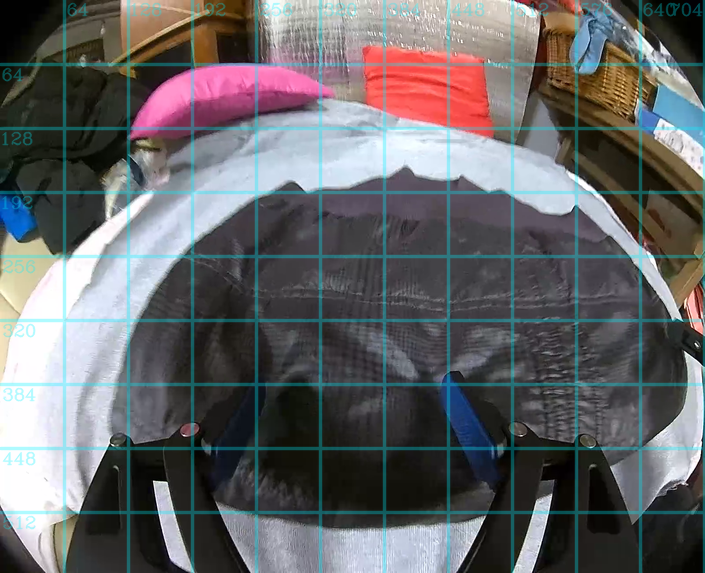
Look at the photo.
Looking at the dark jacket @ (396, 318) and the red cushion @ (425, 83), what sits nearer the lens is the dark jacket.
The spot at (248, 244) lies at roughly 0.20 m from the camera.
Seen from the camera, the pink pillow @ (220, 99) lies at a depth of 0.34 m.
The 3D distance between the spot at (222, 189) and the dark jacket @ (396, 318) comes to 0.36 m.
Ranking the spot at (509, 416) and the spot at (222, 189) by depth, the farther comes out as the spot at (222, 189).
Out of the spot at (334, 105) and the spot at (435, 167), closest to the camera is the spot at (435, 167).
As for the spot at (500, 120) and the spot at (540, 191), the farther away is the spot at (500, 120).
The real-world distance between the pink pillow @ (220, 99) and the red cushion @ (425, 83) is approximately 0.59 m.
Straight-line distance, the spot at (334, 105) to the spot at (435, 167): 0.30 m.
